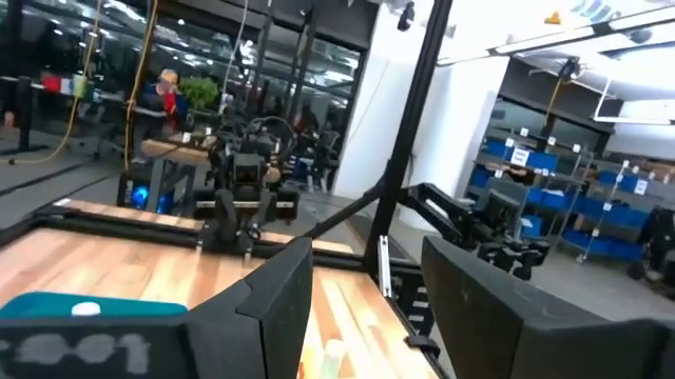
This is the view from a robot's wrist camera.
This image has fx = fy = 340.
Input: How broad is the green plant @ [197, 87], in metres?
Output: 0.24 m
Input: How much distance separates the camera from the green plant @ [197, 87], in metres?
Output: 2.64 m
